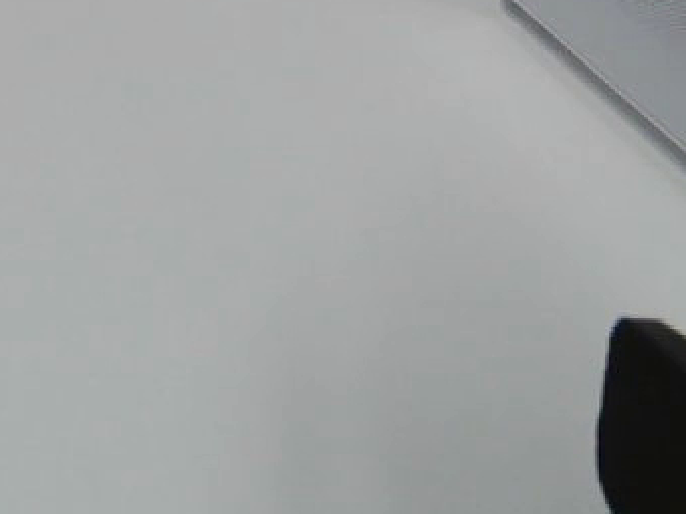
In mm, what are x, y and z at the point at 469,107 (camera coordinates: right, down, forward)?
(60, -71, 476)

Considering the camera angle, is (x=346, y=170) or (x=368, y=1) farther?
(x=368, y=1)

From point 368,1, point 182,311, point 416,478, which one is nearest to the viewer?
point 416,478

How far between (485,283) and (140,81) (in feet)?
0.683

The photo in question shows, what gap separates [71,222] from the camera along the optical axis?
1.474ft

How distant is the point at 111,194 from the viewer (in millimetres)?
458

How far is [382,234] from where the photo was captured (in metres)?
0.436

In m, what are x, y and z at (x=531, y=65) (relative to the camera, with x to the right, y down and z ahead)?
(0.093, -0.094, 0.489)

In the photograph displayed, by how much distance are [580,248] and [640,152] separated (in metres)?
0.062

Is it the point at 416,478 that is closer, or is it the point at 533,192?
the point at 416,478

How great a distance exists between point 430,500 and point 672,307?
125 millimetres

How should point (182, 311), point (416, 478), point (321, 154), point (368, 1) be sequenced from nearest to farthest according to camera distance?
point (416, 478), point (182, 311), point (321, 154), point (368, 1)

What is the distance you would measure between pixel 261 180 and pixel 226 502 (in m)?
0.151

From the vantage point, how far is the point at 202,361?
405mm

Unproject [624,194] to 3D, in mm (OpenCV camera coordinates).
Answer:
(121, -28, 440)

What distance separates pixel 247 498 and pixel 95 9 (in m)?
0.298

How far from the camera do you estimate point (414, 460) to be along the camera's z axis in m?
0.377

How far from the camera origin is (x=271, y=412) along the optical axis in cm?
39.0

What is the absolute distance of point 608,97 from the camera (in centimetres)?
47.5

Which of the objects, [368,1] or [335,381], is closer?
[335,381]

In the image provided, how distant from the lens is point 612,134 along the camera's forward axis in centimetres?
46.0

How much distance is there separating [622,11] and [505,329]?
0.506ft

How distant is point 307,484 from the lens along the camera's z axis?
373mm
